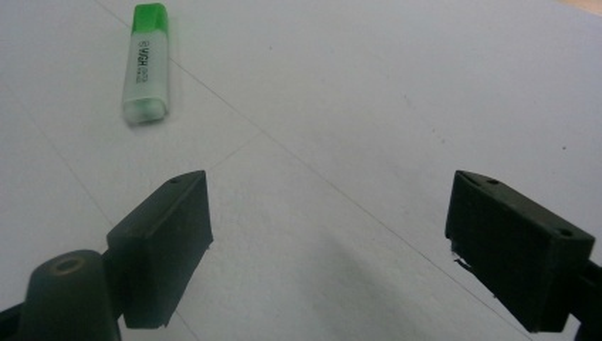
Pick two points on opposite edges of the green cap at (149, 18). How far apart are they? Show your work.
Real span ≈ 2.3 cm
Edge pixels: (134, 18), (166, 18)
Apparent span = 166 - 134 = 32 px
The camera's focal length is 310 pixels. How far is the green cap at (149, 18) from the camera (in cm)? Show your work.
Distance from the camera = focal length × real span / apparent span = 310 × 2.3 / 32 = 22.3 cm
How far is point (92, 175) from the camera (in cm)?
16.6
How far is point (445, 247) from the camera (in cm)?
14.8
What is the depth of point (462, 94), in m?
0.210
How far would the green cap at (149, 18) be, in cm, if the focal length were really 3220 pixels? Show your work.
Distance from the camera = focal length × real span / apparent span = 3220 × 2.3 / 32 = 231.4 cm
